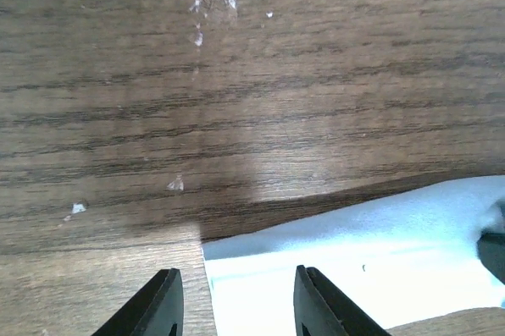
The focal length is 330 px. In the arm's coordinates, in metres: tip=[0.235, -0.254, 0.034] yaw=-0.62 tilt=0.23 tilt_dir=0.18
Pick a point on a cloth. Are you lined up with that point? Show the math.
Cloth: at (398, 252)
Spot straight below the gripper: (226, 241)
Offset right in the image ≈ 0.071 m
Offset up in the image ≈ -0.011 m
Image right, in the arm's axes = (cos(yaw), sin(yaw)) = (cos(-0.62), sin(-0.62)) = (0.814, -0.581)
Image up, in the arm's axes = (-sin(yaw), cos(yaw)) = (0.581, 0.814)
Move = offset right · image right + offset up · image up = 0.071 · (0.814, -0.581) + (-0.011) · (0.581, 0.814) = (0.051, -0.050) m
Goal = tip + move = (0.235, -0.254) + (0.051, -0.050) = (0.286, -0.304) m
Distance to move = √(0.051² + (-0.050)²) = 0.071 m
Lined up (within 0.02 m)? 0.071 ≥ 0.02, so no
